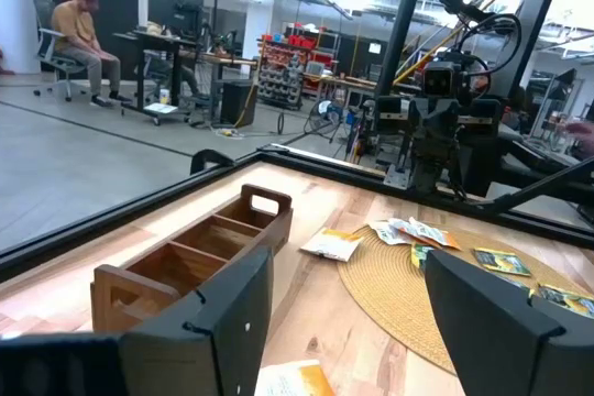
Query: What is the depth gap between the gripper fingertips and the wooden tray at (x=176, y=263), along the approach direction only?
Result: ~22.8 cm
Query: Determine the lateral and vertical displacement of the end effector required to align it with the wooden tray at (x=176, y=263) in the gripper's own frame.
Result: Left: 16.3 cm / down: 13.2 cm
